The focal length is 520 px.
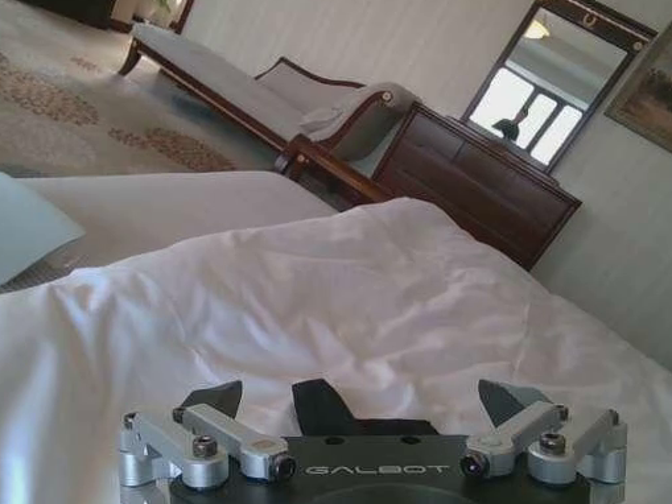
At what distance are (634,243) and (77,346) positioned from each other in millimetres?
3587

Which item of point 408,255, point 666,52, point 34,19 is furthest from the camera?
point 34,19

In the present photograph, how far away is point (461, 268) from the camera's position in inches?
51.81

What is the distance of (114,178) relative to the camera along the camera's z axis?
1154 mm

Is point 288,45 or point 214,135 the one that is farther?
point 288,45

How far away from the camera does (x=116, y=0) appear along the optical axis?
445.9cm

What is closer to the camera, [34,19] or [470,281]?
[470,281]

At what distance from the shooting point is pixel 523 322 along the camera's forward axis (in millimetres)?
1120

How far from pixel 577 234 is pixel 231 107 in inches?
93.85

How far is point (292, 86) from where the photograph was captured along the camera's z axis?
3804 mm

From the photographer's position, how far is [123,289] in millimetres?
473

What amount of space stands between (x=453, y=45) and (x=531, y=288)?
8.188ft

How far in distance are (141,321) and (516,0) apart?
3.566m

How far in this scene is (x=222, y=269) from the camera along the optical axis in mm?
601

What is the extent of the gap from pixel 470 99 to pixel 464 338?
116.36 inches

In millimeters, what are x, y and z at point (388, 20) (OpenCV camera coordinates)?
(362, -1589, 3627)

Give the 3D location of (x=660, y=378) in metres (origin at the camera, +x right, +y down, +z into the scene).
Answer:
(0.891, 0.347, 1.410)

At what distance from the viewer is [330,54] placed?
12.468 ft

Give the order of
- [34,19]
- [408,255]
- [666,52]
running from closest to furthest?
1. [408,255]
2. [666,52]
3. [34,19]

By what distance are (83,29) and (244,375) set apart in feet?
14.478

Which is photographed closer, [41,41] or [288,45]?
[41,41]

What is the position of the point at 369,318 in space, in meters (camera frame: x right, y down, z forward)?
(0.050, 0.101, 0.781)

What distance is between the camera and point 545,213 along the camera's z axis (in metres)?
3.044
